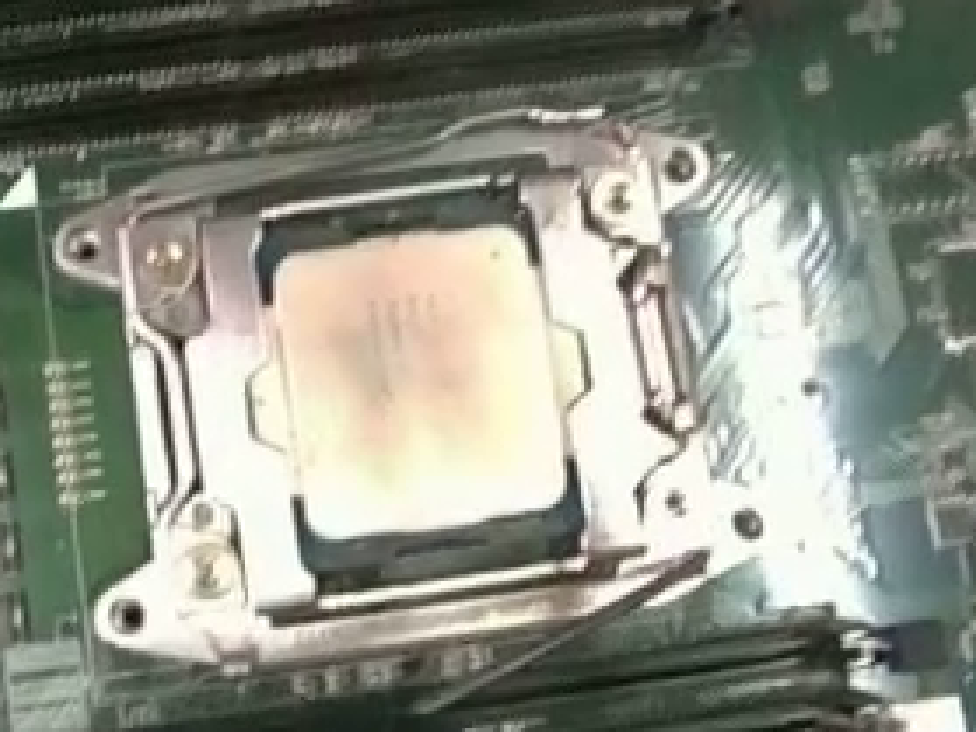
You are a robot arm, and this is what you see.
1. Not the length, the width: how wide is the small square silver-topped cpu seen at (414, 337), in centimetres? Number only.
4.0
